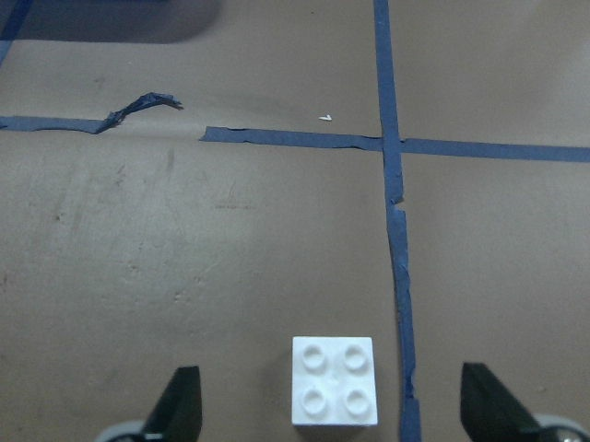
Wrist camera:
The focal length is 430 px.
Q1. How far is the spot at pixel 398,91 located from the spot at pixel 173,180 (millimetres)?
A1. About 142 millimeters

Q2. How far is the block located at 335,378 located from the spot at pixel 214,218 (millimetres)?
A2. About 99 millimeters

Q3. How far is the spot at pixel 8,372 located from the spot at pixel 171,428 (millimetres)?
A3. About 113 millimeters

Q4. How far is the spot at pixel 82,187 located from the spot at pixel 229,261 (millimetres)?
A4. About 89 millimeters

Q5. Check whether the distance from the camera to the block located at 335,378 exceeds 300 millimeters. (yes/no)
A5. No

